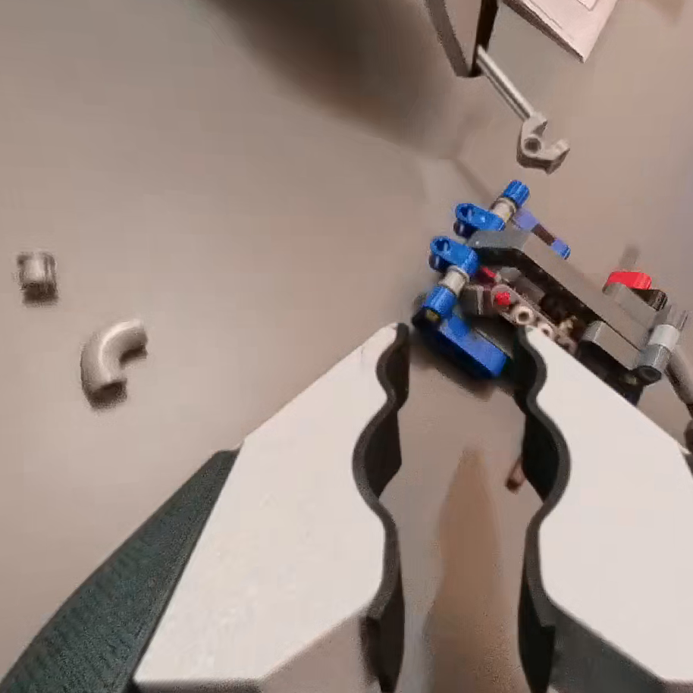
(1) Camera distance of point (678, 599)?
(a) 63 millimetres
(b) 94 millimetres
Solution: a
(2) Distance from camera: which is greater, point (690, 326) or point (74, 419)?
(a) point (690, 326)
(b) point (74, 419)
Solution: a
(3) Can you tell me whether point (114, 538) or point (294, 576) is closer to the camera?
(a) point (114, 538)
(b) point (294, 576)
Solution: b
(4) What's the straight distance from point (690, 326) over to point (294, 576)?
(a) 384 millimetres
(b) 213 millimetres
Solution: b
